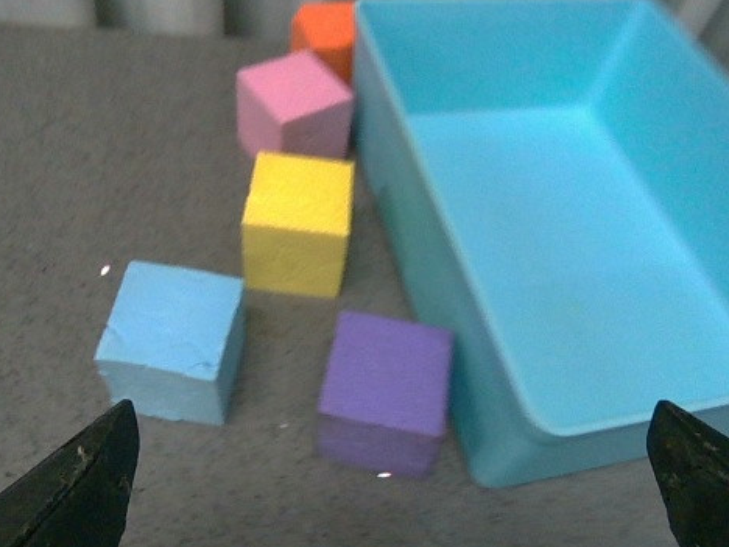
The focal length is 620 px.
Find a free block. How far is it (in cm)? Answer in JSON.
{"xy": [172, 337], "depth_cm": 29.8}
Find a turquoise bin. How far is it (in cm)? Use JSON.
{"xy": [612, 231], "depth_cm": 45.5}
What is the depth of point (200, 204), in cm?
43.4
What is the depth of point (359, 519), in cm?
31.2
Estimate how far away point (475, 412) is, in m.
0.306
